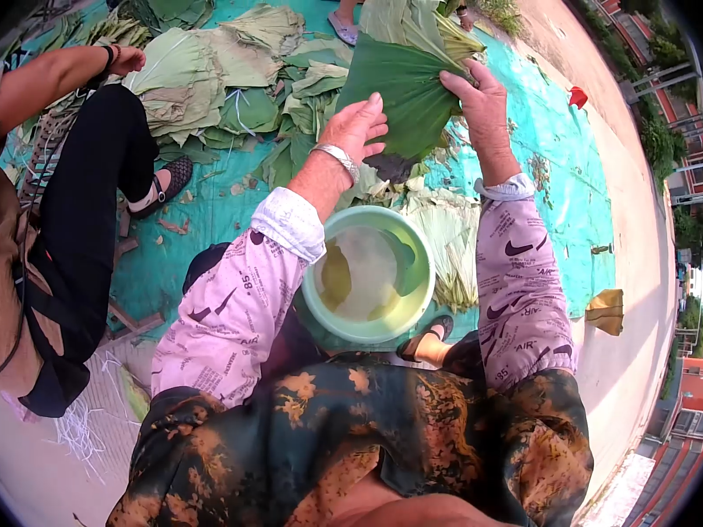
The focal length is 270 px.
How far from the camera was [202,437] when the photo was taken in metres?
0.133

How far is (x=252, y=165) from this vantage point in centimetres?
70.0

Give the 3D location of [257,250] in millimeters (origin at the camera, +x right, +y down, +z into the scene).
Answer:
(-90, -12, 248)

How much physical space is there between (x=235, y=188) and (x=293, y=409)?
63.9cm

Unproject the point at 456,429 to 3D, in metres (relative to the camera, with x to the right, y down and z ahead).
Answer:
(0.098, 0.151, 0.199)

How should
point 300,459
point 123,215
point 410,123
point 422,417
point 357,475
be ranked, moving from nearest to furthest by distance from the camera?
point 357,475, point 300,459, point 422,417, point 410,123, point 123,215

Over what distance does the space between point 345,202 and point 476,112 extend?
494 mm

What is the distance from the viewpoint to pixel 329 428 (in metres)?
0.213

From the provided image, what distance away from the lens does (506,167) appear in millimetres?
257

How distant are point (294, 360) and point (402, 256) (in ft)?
1.577

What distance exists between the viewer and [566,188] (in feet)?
3.953

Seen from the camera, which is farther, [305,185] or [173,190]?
[173,190]

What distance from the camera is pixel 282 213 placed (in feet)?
0.808

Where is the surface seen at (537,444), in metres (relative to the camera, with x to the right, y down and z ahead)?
(0.137, 0.131, 0.126)

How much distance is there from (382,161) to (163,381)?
1.465 ft

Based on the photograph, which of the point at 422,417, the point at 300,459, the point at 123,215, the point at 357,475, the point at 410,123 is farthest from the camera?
the point at 123,215

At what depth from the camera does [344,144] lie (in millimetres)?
258

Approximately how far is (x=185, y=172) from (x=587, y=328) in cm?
216.0

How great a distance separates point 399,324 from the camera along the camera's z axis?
2.257ft

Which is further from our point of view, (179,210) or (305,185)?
(179,210)

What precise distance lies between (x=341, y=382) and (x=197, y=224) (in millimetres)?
608

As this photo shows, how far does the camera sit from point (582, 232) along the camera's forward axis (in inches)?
48.06

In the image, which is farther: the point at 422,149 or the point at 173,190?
the point at 173,190
